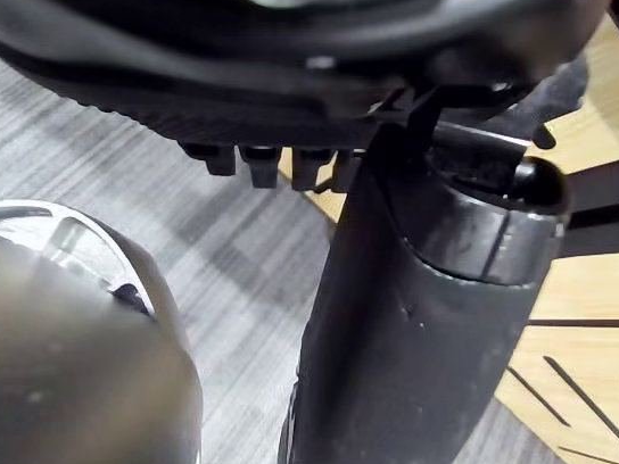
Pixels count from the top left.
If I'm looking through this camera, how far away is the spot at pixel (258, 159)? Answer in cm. 11.2 cm
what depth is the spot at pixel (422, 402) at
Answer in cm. 6.1 cm
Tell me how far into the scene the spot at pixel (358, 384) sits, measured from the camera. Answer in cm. 6.4 cm
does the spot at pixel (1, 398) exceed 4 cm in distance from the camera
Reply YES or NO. YES
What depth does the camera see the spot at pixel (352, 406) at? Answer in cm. 6.6 cm
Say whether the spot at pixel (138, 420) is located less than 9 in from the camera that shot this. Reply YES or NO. YES
